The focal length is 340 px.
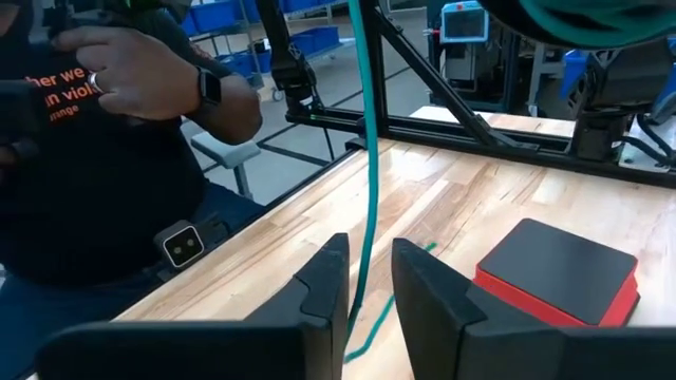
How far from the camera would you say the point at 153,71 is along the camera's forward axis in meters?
0.413

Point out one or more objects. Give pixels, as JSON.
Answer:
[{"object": "teal-green cord", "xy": [372, 169]}]

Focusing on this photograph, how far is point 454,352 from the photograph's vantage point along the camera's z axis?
2.46 inches

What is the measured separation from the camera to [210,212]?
0.728 m

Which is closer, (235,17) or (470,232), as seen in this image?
(470,232)

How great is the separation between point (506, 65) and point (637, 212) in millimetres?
2185

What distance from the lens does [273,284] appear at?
0.399 metres

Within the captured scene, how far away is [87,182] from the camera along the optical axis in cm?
54.8

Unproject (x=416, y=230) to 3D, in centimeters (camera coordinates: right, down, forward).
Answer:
(9.9, 4.9, 43.9)

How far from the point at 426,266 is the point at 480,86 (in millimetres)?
2705

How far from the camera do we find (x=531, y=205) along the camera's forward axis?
444mm

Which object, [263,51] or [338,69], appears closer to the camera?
[263,51]

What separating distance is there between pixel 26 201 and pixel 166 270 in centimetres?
27.4

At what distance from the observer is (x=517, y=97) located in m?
2.387

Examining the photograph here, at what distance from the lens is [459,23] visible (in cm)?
210.4

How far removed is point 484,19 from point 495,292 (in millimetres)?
2172

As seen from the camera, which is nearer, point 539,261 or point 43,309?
point 539,261

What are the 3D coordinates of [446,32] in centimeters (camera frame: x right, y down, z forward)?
(68.4, -102.6, 217.6)
